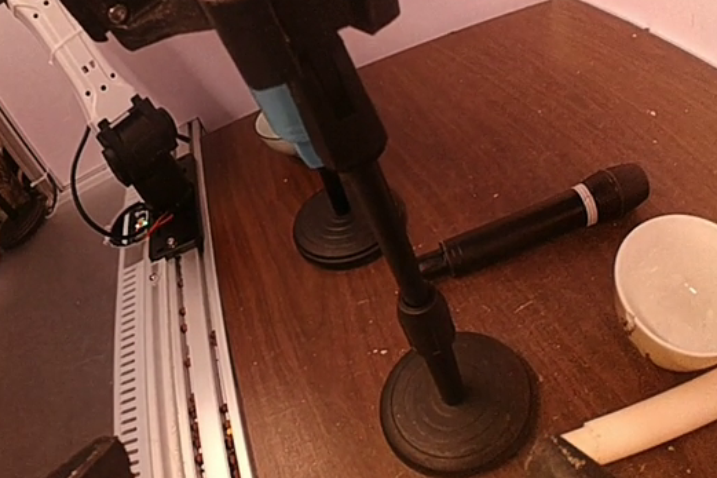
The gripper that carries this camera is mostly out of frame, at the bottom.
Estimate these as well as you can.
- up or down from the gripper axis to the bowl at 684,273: down
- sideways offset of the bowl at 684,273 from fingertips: 27.3 cm right
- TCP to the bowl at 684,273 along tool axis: 17.4 cm
